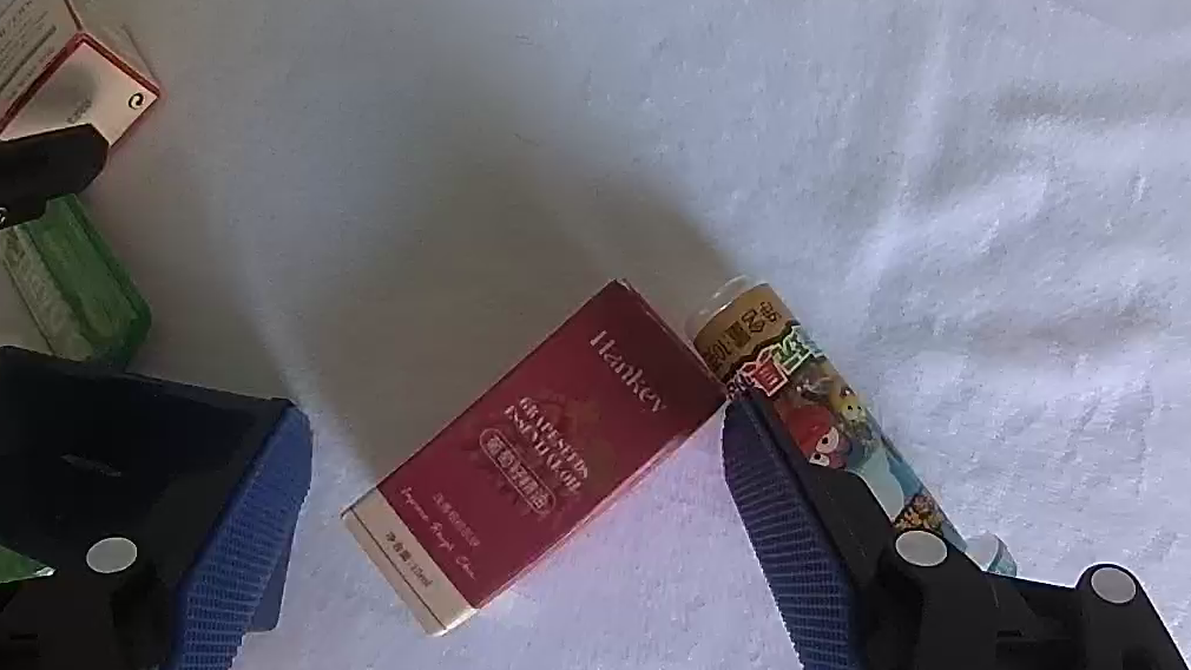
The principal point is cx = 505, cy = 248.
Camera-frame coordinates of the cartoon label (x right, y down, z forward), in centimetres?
(5.0, 2.9, 11.4)
